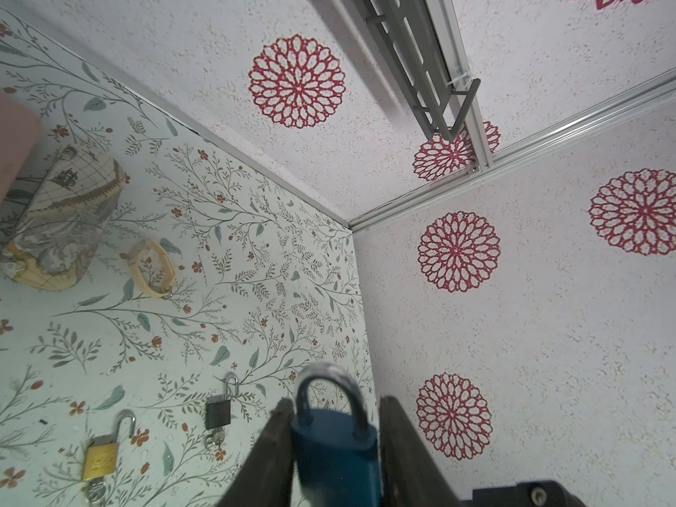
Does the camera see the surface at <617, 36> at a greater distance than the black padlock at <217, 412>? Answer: yes
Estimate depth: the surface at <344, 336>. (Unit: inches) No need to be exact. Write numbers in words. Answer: twenty-seven inches
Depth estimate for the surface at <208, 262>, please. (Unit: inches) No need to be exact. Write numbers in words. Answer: seventeen inches
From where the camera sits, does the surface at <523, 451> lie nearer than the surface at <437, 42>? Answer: no
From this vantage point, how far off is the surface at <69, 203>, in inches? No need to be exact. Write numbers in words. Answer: eleven inches
